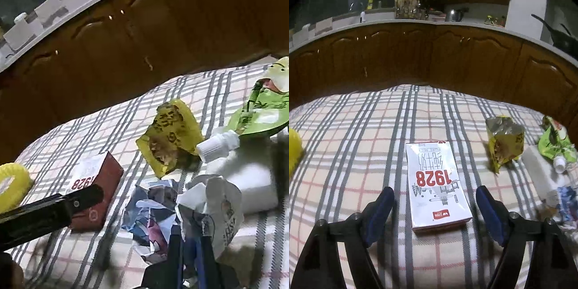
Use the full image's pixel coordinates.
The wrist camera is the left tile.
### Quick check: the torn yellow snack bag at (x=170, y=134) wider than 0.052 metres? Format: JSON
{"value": true}

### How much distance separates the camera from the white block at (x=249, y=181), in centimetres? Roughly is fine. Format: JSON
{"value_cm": 17}

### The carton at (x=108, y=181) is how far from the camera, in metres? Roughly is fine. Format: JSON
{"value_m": 0.27}

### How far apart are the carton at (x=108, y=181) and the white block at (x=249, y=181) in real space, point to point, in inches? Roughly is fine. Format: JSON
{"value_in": 6}

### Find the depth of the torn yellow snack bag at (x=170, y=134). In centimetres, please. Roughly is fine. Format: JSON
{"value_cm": 24}

